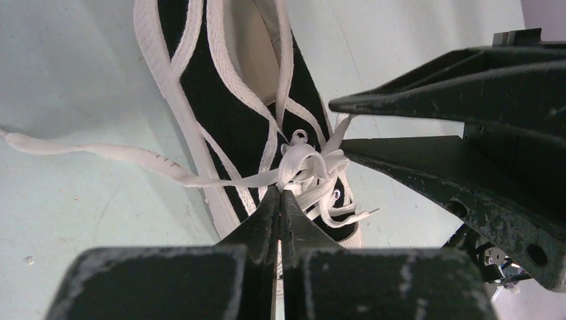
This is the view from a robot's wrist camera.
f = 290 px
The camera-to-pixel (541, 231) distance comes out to 95mm.
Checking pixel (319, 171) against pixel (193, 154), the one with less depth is pixel (319, 171).
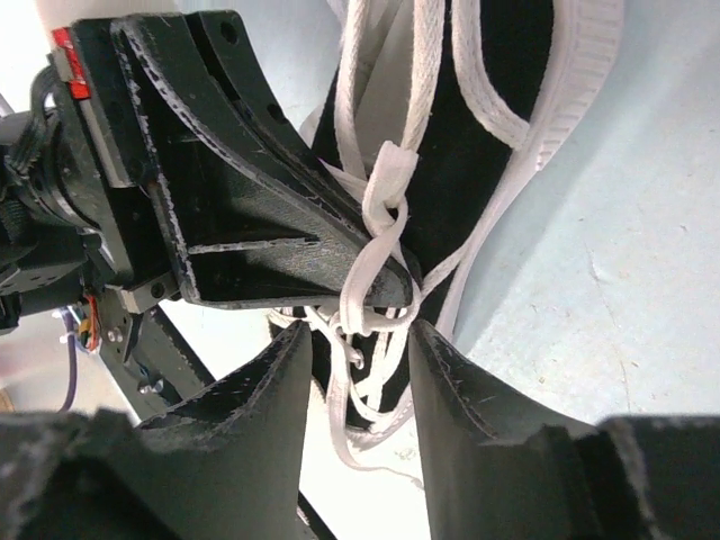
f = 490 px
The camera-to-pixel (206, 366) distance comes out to 376mm.
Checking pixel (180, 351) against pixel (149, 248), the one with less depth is pixel (149, 248).
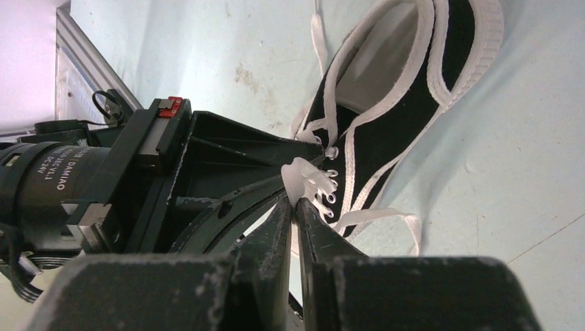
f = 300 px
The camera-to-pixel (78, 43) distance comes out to 509mm.
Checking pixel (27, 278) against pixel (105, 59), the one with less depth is pixel (27, 278).
